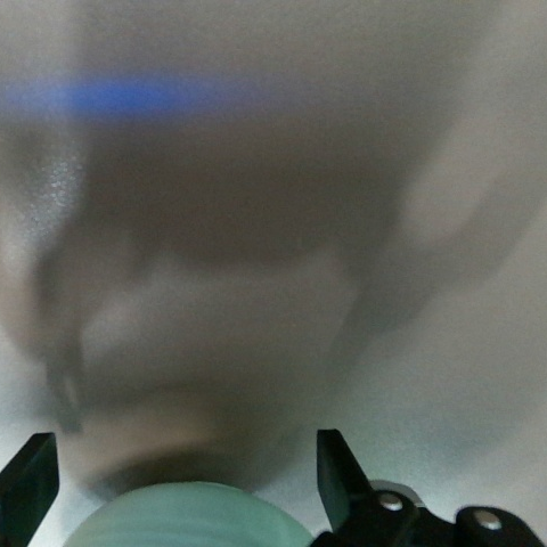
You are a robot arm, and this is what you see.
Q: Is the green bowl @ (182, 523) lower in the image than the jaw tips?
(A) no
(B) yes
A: (B)
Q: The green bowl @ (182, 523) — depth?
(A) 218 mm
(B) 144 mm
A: (B)
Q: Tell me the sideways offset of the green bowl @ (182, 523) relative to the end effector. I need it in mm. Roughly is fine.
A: 1 mm to the left
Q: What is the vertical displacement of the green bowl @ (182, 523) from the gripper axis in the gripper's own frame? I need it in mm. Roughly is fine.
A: 19 mm down
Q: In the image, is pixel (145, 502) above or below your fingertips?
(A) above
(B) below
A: (B)
